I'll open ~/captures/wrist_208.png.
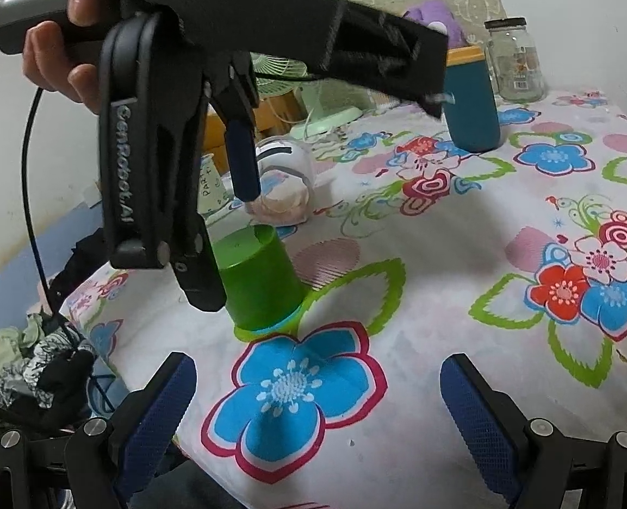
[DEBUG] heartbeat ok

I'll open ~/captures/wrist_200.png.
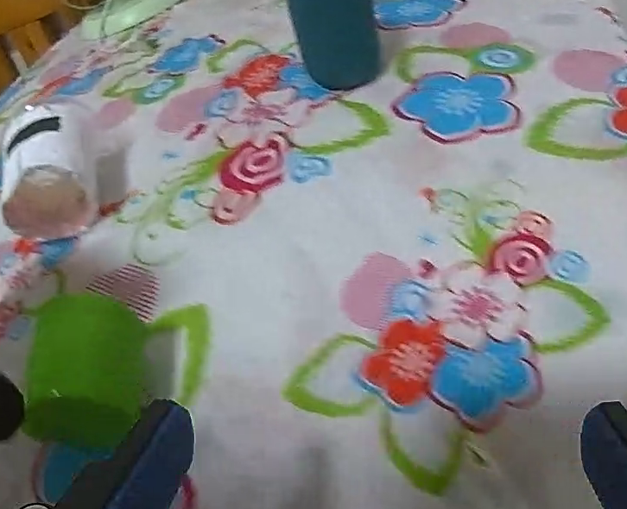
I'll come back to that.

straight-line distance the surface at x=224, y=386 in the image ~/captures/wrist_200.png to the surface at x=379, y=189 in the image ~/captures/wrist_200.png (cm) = 12.7
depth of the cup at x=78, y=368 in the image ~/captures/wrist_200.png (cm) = 18.3
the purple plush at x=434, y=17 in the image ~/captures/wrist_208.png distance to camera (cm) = 49.0
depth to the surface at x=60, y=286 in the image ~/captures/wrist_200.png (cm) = 28.9
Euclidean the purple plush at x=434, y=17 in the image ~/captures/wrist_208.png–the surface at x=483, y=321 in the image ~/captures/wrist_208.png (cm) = 61.6
